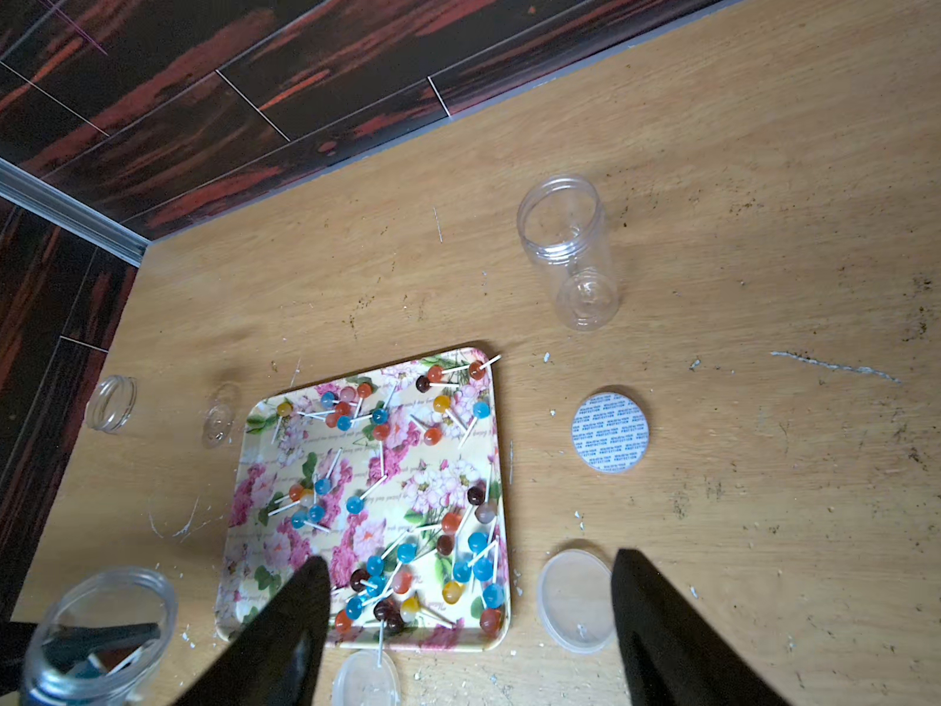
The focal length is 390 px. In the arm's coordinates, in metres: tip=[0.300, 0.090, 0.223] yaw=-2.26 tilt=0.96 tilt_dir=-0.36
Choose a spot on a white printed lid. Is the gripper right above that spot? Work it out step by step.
White printed lid: pixel (610, 431)
Where the gripper would land: (594, 556)
Error right in the image ≈ 0.022 m
Error up in the image ≈ 0.076 m
Image right, in the arm's axes = (cos(yaw), sin(yaw)) = (cos(-2.26), sin(-2.26)) = (-0.636, -0.772)
Image up, in the arm's axes = (-sin(yaw), cos(yaw)) = (0.772, -0.636)
Move = error right × image right + error up × image up = 0.022 × (-0.636, -0.772) + 0.076 × (0.772, -0.636) = (0.045, -0.065) m
Goal = tip + move = (0.300, 0.090) + (0.045, -0.065) = (0.345, 0.025) m
Length of the move = √(0.045² + (-0.065)²) = 0.079 m
Lined up (within 0.02 m)? 0.079 ≥ 0.02, so no
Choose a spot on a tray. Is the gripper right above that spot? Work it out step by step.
Tray: pixel (424, 489)
Where the gripper would land: (594, 556)
Error right in the image ≈ -0.134 m
Error up in the image ≈ 0.045 m
Image right, in the arm's axes = (cos(yaw), sin(yaw)) = (cos(-2.26), sin(-2.26)) = (-0.636, -0.772)
Image up, in the arm's axes = (-sin(yaw), cos(yaw)) = (0.772, -0.636)
Move = error right × image right + error up × image up = -0.134 × (-0.636, -0.772) + 0.045 × (0.772, -0.636) = (0.120, 0.075) m
Goal = tip + move = (0.300, 0.090) + (0.120, 0.075) = (0.420, 0.165) m
Length of the move = √(0.120² + 0.075²) = 0.142 m
Lined up (within 0.02 m)? 0.142 ≥ 0.02, so no
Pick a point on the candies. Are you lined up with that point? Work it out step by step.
Candies: pixel (407, 553)
Where the gripper would land: (594, 556)
Error right in the image ≈ -0.143 m
Error up in the image ≈ -0.001 m
Image right, in the arm's axes = (cos(yaw), sin(yaw)) = (cos(-2.26), sin(-2.26)) = (-0.636, -0.772)
Image up, in the arm's axes = (-sin(yaw), cos(yaw)) = (0.772, -0.636)
Move = error right × image right + error up × image up = -0.143 × (-0.636, -0.772) + (-0.001) × (0.772, -0.636) = (0.090, 0.111) m
Goal = tip + move = (0.300, 0.090) + (0.090, 0.111) = (0.390, 0.201) m
Length of the move = √(0.090² + 0.111²) = 0.143 m
Lined up (within 0.02 m)? 0.143 ≥ 0.02, so no
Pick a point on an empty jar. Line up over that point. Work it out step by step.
Empty jar: pixel (566, 245)
Where the gripper would land: (594, 556)
Error right in the image ≈ 0.020 m, after correcting for the viewing angle (in raw pixels, the point is left of the landing spot)
Error up in the image ≈ 0.155 m
Image right, in the arm's axes = (cos(yaw), sin(yaw)) = (cos(-2.26), sin(-2.26)) = (-0.636, -0.772)
Image up, in the arm's axes = (-sin(yaw), cos(yaw)) = (0.772, -0.636)
Move = error right × image right + error up × image up = 0.020 × (-0.636, -0.772) + 0.155 × (0.772, -0.636) = (0.107, -0.114) m
Goal = tip + move = (0.300, 0.090) + (0.107, -0.114) = (0.407, -0.024) m
Length of the move = √(0.107² + (-0.114)²) = 0.156 m
Lined up already (within 0.02 m)? 0.156 ≥ 0.02, so no
